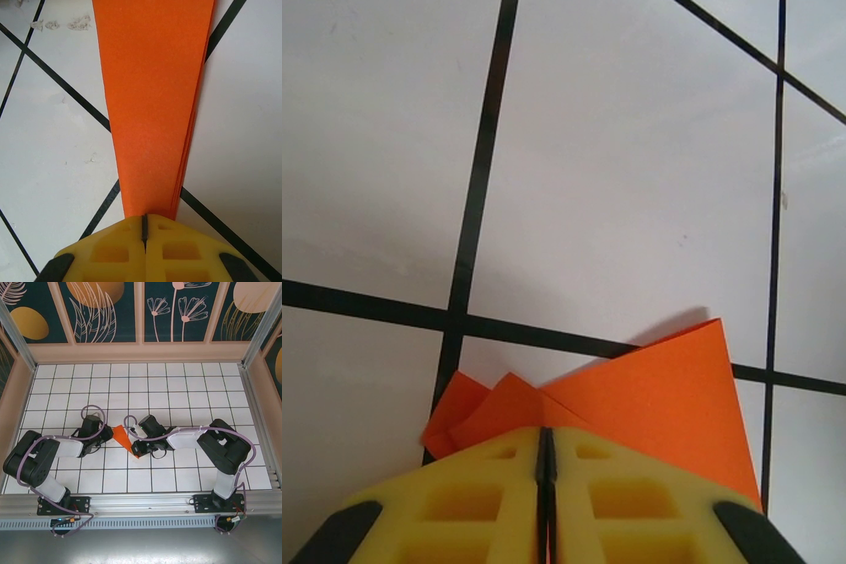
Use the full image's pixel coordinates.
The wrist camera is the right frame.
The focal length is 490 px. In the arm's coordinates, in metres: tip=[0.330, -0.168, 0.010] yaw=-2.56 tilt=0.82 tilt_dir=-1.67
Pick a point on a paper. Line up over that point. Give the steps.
Paper: at (664, 392)
Going straight down, the gripper lands at: (535, 445)
Gap right in the picture ≈ 0.035 m
Gap up in the picture ≈ 0.008 m
Picture right, in the arm's axes = (cos(yaw), sin(yaw)) = (cos(-2.56), sin(-2.56)) = (-0.836, -0.549)
Picture up, in the arm's axes = (-sin(yaw), cos(yaw)) = (0.549, -0.836)
Move = gap right · picture right + gap up · picture up = 0.035 · (-0.836, -0.549) + 0.008 · (0.549, -0.836) = (-0.025, -0.026) m
Target = tip + move = (0.330, -0.168) + (-0.025, -0.026) = (0.305, -0.194) m
Distance to move = √((-0.025)² + (-0.026)²) = 0.036 m
Lined up before the move (within 0.02 m)? 0.036 ≥ 0.02, so no
